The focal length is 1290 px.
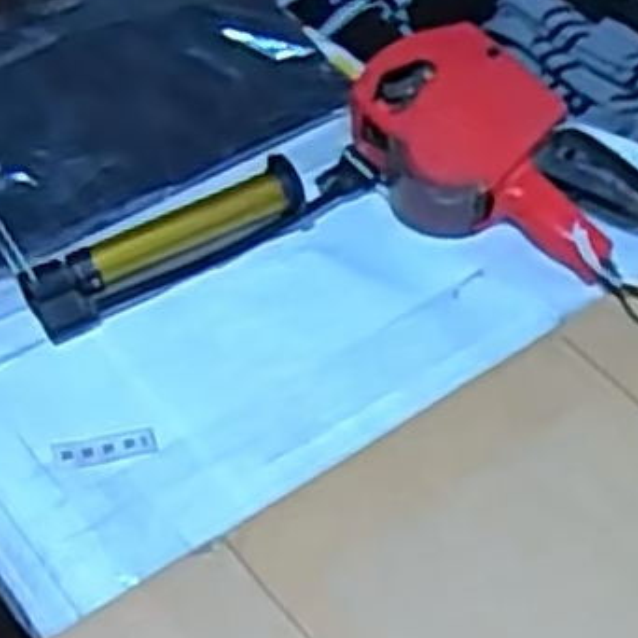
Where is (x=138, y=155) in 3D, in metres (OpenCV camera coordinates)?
(-0.128, -0.115, 0.956)

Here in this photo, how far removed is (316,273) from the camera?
0.859 m

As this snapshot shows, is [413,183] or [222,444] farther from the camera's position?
[413,183]

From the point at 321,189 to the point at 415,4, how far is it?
0.343 m

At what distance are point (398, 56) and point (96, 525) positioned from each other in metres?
0.399

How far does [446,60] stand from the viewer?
0.916 m

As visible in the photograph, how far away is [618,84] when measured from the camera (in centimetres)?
106.0

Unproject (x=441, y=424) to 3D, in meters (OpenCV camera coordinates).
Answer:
(0.072, 0.062, 0.761)

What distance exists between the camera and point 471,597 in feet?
2.162

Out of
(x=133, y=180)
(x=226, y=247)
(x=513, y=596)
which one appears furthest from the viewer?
(x=133, y=180)

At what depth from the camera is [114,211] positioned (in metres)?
0.900

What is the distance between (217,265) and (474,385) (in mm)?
186

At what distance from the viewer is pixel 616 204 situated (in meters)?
0.888

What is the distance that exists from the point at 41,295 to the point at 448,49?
0.333 meters

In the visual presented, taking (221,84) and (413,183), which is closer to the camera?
(413,183)

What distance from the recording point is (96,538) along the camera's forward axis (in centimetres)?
71.5

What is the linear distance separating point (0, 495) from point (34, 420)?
49 mm

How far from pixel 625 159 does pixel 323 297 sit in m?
0.235

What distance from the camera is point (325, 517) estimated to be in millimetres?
707

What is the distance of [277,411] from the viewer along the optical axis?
0.782 meters

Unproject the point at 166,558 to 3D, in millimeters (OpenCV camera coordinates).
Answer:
(-84, 131, 702)

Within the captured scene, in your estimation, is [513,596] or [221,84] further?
[221,84]

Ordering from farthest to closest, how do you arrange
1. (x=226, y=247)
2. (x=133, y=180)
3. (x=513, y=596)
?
1. (x=133, y=180)
2. (x=226, y=247)
3. (x=513, y=596)
